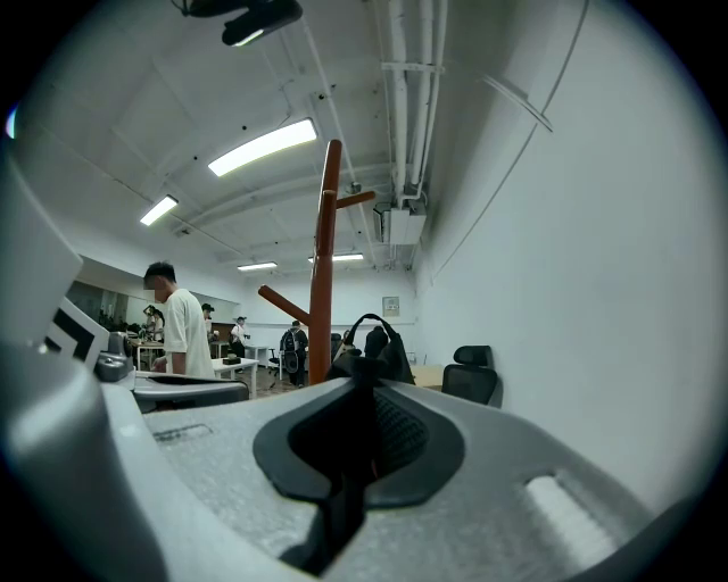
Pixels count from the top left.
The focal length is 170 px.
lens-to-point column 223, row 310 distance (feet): 15.4
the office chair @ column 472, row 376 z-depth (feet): 3.6
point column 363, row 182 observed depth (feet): 7.9
